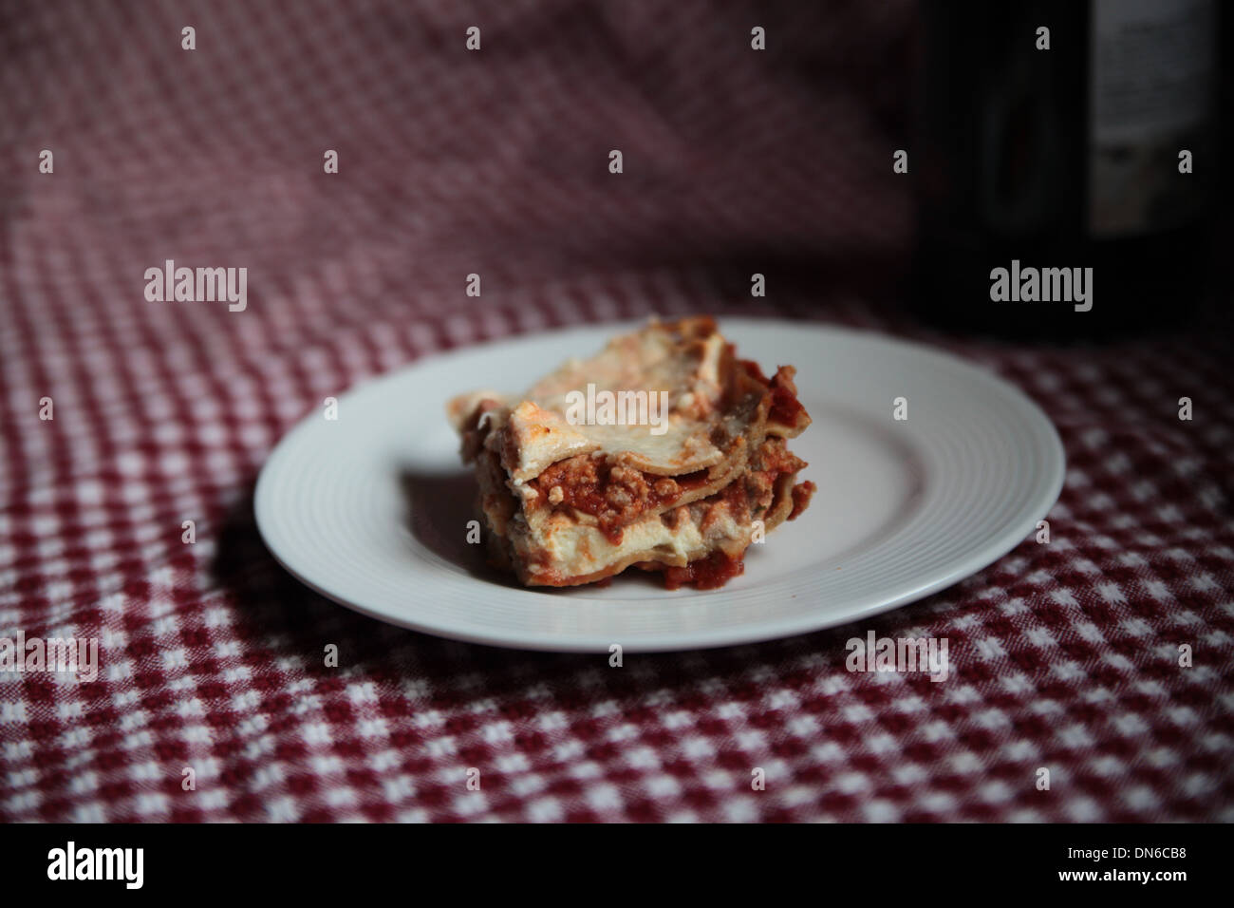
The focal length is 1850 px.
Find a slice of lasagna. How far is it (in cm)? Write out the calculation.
Pixel: (637, 460)
Opposite edges: (481, 489), (807, 425)
Size in the image = sqrt((807 - 481)^2 + (489 - 425)^2) = 332 px
Physical size: about 9.8 cm
Distance from the camera = focal length * physical size / size in the image = 1850 * 9.8 / 332 = 54.6 cm
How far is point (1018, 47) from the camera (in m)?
0.695
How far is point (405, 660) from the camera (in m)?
0.538
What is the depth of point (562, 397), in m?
0.581
